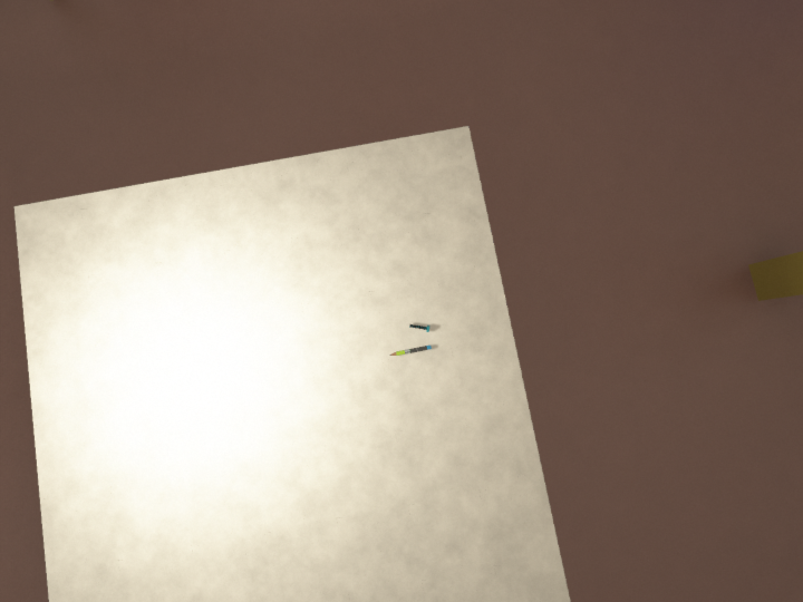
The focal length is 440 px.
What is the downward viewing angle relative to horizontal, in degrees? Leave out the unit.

83

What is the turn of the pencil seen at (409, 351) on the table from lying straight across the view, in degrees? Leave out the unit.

11

